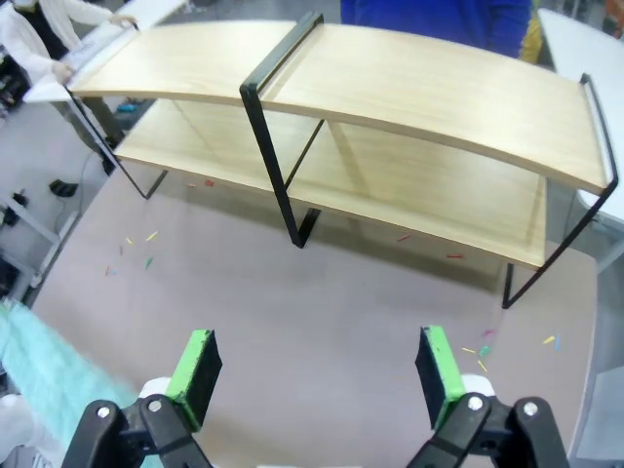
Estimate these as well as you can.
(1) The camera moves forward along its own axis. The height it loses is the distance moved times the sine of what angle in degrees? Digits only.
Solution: 60
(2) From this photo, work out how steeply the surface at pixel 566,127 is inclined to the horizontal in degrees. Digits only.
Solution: 1
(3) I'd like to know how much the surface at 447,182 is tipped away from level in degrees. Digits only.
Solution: 2
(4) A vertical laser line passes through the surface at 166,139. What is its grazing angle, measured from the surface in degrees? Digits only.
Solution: 89
